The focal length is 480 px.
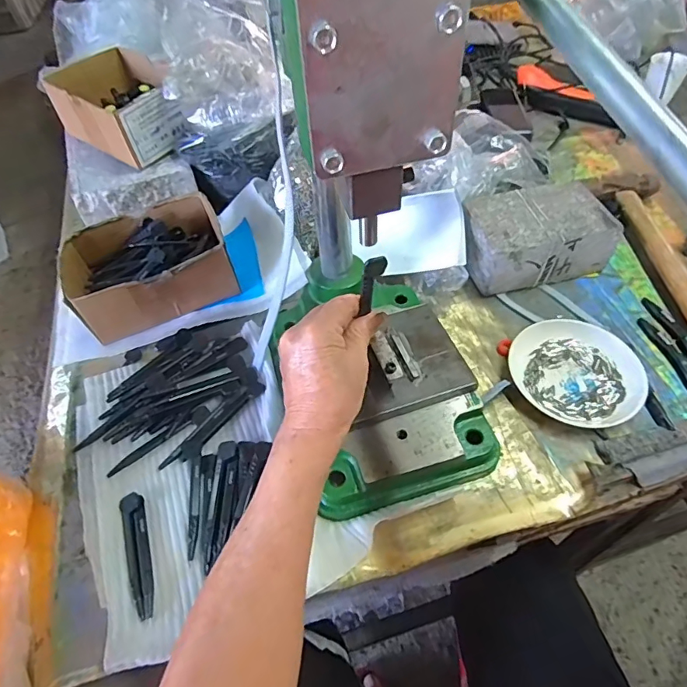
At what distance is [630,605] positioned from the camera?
0.790 metres

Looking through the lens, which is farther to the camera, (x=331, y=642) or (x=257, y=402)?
(x=257, y=402)

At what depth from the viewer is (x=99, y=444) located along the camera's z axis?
429mm

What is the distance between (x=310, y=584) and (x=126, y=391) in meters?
0.251

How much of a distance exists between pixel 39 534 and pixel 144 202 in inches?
14.74

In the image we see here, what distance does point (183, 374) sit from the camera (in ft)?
1.494

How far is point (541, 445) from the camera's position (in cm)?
41.5

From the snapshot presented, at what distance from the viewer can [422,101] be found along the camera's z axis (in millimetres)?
232

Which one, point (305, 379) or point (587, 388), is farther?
point (587, 388)

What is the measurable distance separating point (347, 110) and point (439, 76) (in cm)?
4.5

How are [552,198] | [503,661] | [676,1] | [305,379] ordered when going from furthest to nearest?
[676,1] > [552,198] > [503,661] > [305,379]

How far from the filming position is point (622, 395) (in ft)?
1.440

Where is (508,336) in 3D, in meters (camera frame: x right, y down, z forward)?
(0.170, -0.007, 0.492)

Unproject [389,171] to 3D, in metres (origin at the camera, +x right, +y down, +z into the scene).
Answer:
(0.025, -0.094, 0.261)

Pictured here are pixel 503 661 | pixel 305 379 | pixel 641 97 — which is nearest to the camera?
pixel 641 97

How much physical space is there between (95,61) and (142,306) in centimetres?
35.1

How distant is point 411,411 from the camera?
40.0 cm

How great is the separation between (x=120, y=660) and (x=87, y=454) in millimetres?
178

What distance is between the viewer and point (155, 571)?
0.360m

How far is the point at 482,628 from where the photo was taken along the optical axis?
1.508ft

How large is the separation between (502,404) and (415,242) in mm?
209

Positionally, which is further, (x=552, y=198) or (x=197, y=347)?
(x=552, y=198)

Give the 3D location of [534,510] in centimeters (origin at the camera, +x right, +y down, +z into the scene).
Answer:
(15.1, 13.2, 38.0)
